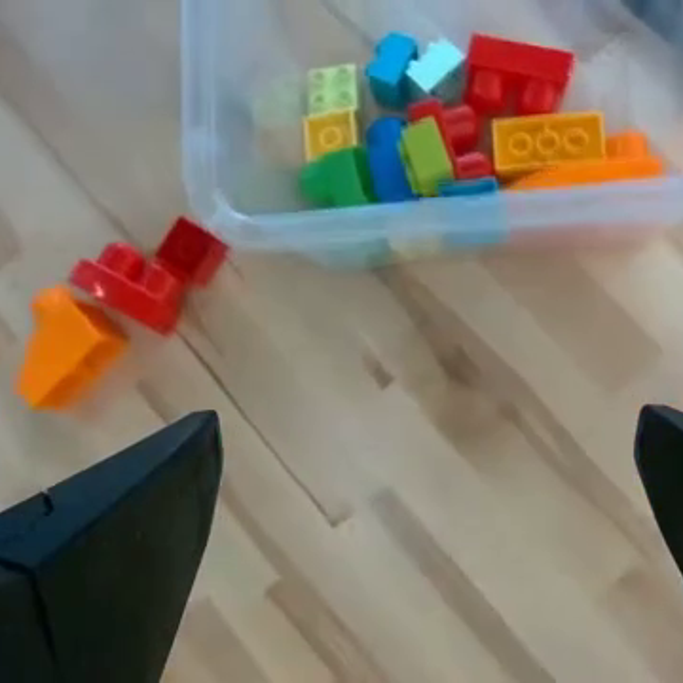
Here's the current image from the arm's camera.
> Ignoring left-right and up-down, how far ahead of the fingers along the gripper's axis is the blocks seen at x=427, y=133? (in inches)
10.0 inches
